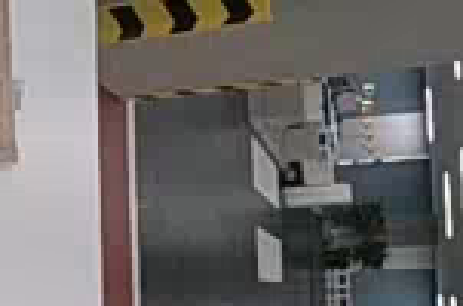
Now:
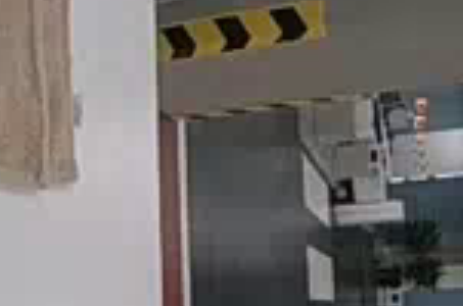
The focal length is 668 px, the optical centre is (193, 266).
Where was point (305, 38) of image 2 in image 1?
[251, 21]
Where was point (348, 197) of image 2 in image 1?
[297, 179]
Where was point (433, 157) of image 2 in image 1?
[380, 141]
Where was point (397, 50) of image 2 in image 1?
[341, 36]
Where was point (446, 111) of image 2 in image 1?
[393, 96]
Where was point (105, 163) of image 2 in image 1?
[46, 145]
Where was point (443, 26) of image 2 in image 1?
[385, 13]
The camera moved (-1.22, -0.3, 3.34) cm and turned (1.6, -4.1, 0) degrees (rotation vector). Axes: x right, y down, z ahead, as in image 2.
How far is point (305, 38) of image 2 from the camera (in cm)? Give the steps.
In image 1: (251, 21)
Lens distortion: small
Corrected for the turn = (251, 21) rotated by (-1.6, 4.1, 0) degrees = (299, 40)
Shift in x = 299 − 305 = -6 px, too small to triangulate
Depth ≈ 218.4 cm
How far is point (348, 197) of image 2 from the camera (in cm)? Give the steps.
In image 1: (297, 179)
Lens distortion: small
Corrected for the turn = (297, 179) rotated by (-1.6, 4.1, 0) degrees = (346, 197)
Shift in x = 346 − 348 = -2 px, too small to triangulate
Depth ≈ 832.2 cm
